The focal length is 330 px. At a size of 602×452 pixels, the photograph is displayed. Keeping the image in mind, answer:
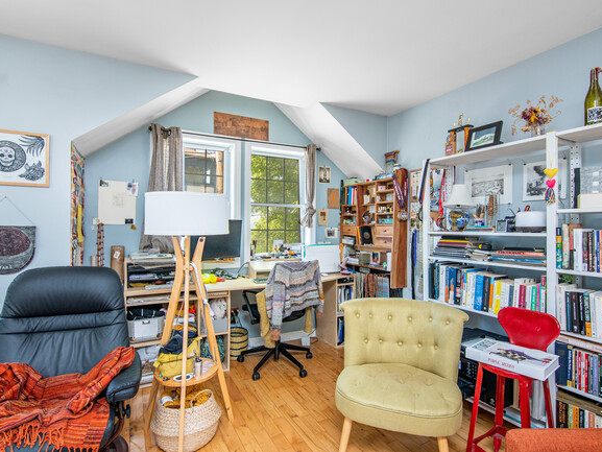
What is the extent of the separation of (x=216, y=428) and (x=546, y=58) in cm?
353

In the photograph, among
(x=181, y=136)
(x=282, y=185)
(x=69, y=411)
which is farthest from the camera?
(x=282, y=185)

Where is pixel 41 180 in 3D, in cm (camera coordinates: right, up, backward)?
(-181, 32, -232)

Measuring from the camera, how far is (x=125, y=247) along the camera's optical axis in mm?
3199

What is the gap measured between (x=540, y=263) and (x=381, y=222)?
5.96 ft

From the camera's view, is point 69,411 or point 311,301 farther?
point 311,301

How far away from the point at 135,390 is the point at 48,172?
168 cm

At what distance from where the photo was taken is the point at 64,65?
2.40m

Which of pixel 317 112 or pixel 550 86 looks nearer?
pixel 550 86

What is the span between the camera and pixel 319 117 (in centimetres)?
371

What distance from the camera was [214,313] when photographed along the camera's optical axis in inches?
121

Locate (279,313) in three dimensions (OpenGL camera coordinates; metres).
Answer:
(-0.19, -0.76, -2.89)

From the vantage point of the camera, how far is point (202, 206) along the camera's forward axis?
2029mm

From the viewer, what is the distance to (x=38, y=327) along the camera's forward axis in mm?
1980

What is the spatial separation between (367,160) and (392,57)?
1.47 metres

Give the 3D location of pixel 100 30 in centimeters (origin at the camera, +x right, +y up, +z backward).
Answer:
(-131, 128, -218)

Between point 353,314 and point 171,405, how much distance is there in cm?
129

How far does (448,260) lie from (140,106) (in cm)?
283

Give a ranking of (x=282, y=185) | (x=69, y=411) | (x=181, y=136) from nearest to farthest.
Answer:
(x=69, y=411) → (x=181, y=136) → (x=282, y=185)

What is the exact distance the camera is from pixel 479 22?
82.3 inches

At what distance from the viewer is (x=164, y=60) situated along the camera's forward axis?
255cm

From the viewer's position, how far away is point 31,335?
77.3 inches

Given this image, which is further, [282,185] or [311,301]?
[282,185]
